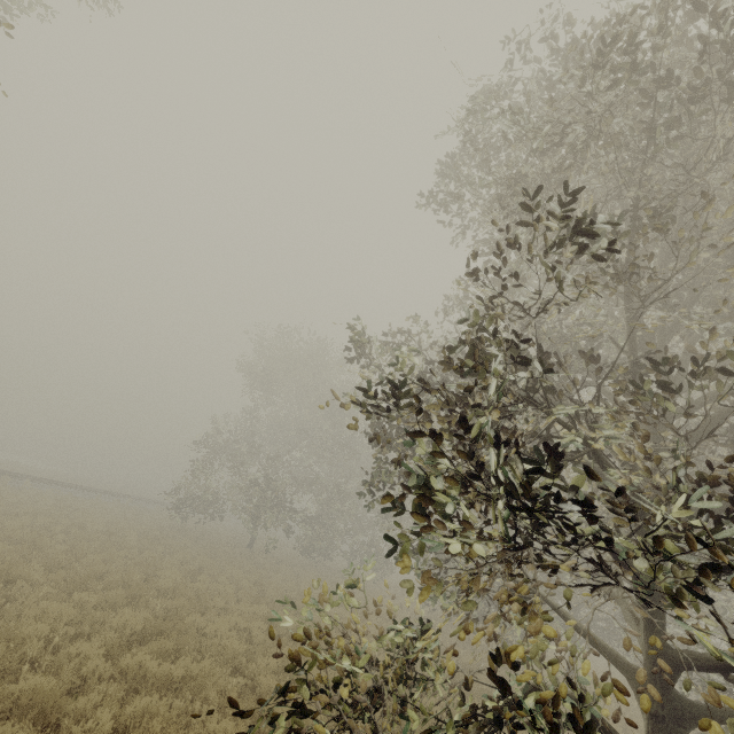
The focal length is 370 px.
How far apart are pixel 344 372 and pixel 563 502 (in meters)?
28.2

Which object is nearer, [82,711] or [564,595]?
[564,595]

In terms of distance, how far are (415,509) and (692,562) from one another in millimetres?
1888

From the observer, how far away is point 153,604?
34.7 ft

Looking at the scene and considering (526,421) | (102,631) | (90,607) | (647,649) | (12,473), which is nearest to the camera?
(526,421)

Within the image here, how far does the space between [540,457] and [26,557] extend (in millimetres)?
15307

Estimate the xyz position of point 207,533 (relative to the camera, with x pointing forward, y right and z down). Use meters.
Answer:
(28.06, -12.23, 12.76)

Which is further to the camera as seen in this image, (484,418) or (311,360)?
(311,360)

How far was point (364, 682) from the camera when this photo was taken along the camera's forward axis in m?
3.54

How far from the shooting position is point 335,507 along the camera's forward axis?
78.9 feet

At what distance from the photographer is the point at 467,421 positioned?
2.56 m

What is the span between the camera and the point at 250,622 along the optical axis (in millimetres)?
11305

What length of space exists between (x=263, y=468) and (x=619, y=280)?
24.5 meters

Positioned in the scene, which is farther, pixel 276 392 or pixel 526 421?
pixel 276 392

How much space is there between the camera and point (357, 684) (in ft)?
11.5

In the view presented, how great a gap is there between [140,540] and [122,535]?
65.8 inches

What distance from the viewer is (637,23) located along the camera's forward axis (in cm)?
592

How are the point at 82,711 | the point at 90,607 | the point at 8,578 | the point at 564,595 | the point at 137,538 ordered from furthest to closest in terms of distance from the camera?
the point at 137,538
the point at 8,578
the point at 90,607
the point at 82,711
the point at 564,595

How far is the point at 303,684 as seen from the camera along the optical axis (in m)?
3.36

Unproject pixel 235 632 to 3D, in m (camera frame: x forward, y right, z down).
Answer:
(10.02, -3.58, 7.25)

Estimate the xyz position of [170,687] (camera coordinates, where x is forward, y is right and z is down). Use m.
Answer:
(6.73, -3.61, 5.88)

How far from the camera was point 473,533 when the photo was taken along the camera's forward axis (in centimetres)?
269

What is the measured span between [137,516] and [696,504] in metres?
29.9
